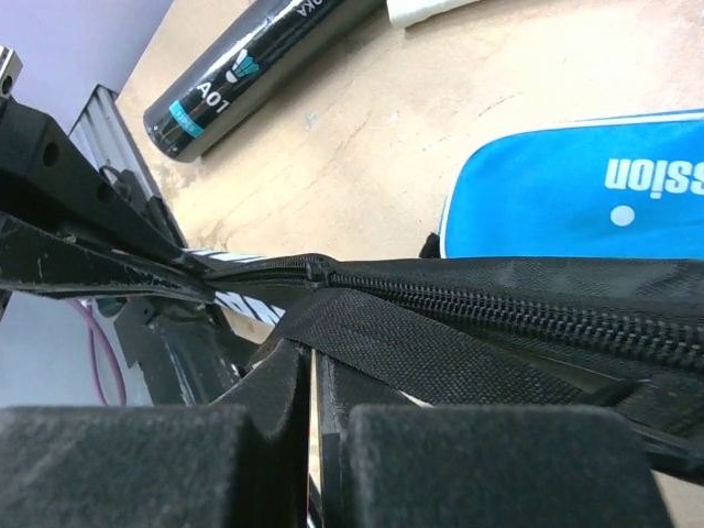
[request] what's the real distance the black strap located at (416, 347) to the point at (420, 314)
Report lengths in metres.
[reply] About 0.018 m
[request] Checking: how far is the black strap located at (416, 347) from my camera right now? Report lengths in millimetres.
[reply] About 101 mm
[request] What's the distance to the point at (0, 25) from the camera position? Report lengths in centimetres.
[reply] About 55.3 cm
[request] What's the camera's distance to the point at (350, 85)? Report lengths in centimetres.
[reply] About 39.5 cm
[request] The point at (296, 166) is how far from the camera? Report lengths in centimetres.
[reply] About 41.5 cm
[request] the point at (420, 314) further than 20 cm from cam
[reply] No
